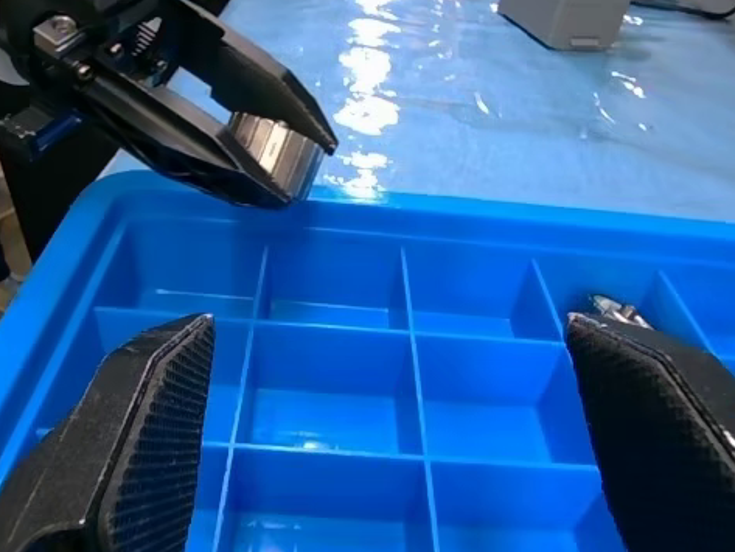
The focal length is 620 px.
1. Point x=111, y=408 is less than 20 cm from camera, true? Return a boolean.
True
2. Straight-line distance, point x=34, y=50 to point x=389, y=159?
~23.3 cm
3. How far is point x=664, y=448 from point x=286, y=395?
~15.5 cm
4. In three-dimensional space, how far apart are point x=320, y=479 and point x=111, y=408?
~11.5 cm
